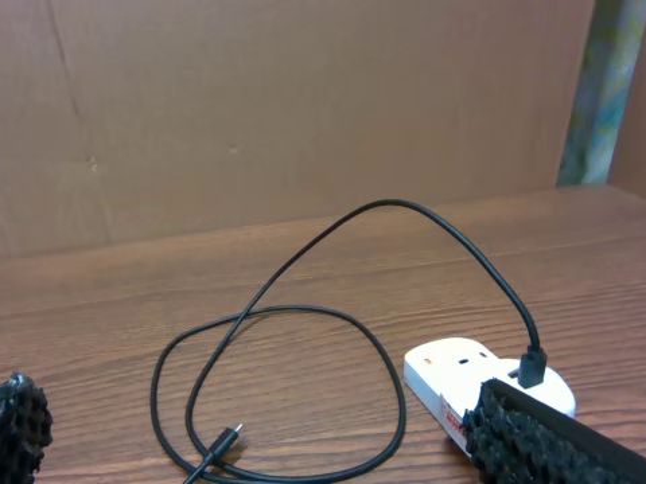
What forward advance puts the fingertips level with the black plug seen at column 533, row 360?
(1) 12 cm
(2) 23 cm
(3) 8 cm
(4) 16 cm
1
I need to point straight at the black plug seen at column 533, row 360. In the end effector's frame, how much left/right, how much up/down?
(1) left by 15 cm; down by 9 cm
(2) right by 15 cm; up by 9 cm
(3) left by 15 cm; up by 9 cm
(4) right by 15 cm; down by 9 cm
4
